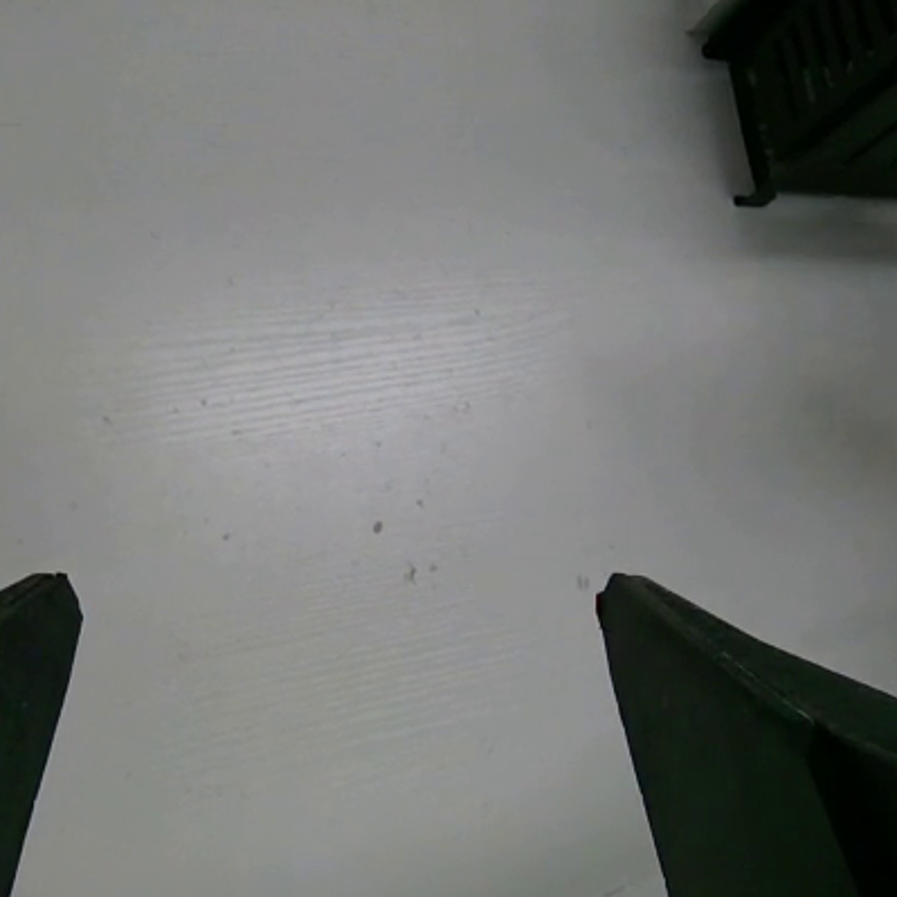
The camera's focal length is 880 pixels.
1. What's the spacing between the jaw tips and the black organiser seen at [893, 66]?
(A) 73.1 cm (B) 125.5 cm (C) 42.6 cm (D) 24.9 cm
C
